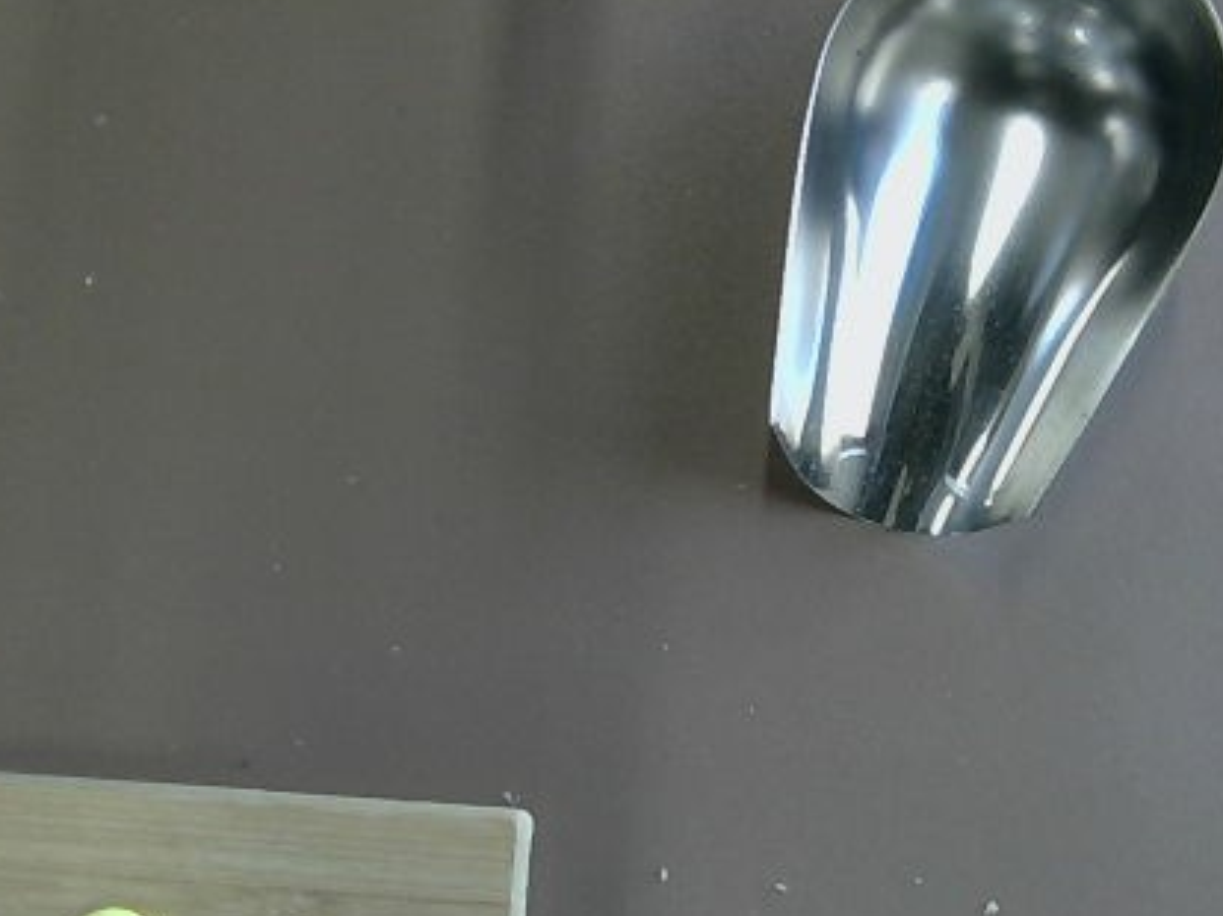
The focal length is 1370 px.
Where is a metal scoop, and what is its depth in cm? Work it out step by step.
Position in the image: (1020, 107)
Endpoints: (820, 65), (1182, 246)
Apparent size = √((1182 − 820)² + (246 − 65)²) = 405 px
Actual size ≈ 9.6 cm
Distance from the camera = focal length × actual size / apparent size = 1370 × 9.6 / 405 = 32.5 cm
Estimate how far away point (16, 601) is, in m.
0.341
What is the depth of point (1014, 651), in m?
0.343
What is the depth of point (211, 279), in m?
0.350
